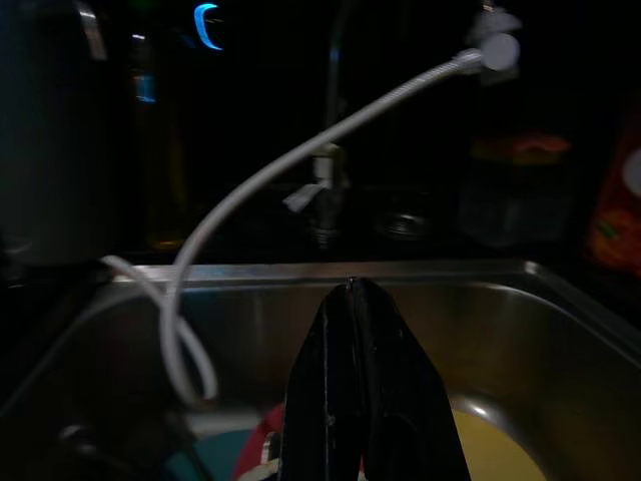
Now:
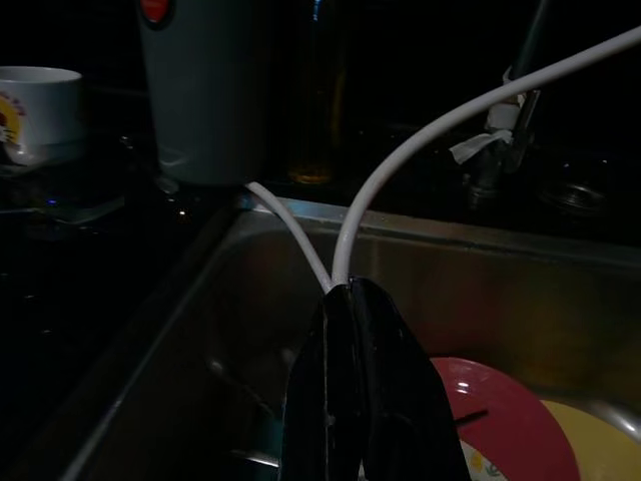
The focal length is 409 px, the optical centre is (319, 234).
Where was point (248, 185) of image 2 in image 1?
[102, 259]
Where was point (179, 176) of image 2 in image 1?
[28, 261]
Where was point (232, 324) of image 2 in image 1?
[98, 397]
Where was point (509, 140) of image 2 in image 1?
[329, 187]
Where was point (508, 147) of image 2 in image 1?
[331, 193]
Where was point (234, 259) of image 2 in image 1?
[92, 332]
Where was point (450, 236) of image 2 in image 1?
[301, 276]
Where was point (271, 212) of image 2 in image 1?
[130, 281]
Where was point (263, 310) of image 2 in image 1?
[135, 377]
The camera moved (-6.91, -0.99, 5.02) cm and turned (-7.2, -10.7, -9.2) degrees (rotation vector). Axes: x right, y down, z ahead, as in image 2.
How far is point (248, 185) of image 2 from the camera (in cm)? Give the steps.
In image 1: (102, 259)
Lens distortion: small
Without the rotation = (102, 259) rotated by (7.2, 10.7, 9.2) degrees = (194, 181)
Disparity in x = 194 - 248 = -54 px
Pixels from centre = 194 - 319 = -125 px
Depth = (focal length × move right - pixels from centre × move ahead) / disparity = (409 × (-6.91) - (-125) × 5.02) / (-54) = (-2826.19 - (-627.5)) / (-54) = -2198.69 / (-54) = 40.7 cm
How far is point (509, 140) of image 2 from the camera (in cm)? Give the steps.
In image 1: (329, 187)
Lens distortion: small
Without the rotation = (329, 187) rotated by (7.2, 10.7, 9.2) degrees = (420, 141)
Disparity in x = 420 - 509 = -89 px
Pixels from centre = 420 - 319 = 101 px
Depth = (focal length × move right - pixels from centre × move ahead) / disparity = (409 × (-6.91) - 101 × 5.02) / (-89) = (-2826.19 - 507.02) / (-89) = -3333.21 / (-89) = 37.5 cm
